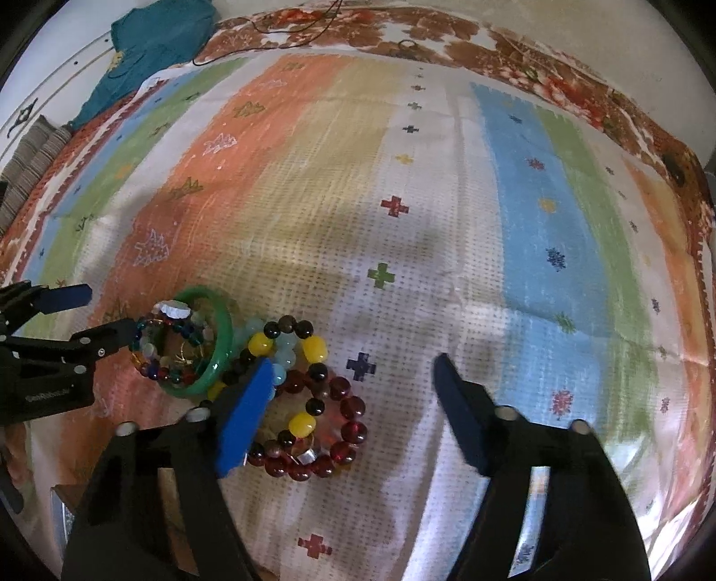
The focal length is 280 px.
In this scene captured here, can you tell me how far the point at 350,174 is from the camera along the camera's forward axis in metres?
0.207

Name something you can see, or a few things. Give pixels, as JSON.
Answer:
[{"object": "striped cushion", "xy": [35, 156]}, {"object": "black-and-yellow bracelet", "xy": [286, 344]}, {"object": "dark red bead bracelet", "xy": [349, 429]}, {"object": "thin black cord", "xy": [286, 31]}]

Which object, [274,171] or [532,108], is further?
[532,108]

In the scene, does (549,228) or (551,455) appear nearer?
(551,455)

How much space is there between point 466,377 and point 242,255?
0.164m

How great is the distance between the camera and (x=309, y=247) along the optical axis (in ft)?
0.585

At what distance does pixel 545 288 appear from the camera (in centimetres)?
17.1

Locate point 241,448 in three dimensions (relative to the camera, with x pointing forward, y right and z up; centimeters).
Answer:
(7.2, -3.7, -5.0)

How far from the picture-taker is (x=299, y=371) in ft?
0.476

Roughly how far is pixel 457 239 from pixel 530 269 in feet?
0.206

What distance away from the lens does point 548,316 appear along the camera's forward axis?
0.162m

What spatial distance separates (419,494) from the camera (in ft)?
0.388

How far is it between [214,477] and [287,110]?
1.065 feet

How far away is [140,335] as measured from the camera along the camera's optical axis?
14.8cm

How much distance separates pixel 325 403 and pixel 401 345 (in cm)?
5.4

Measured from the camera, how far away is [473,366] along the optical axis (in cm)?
14.9

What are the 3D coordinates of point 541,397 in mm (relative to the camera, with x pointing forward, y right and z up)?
(140, 119, -68)

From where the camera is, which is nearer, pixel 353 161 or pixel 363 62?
pixel 353 161
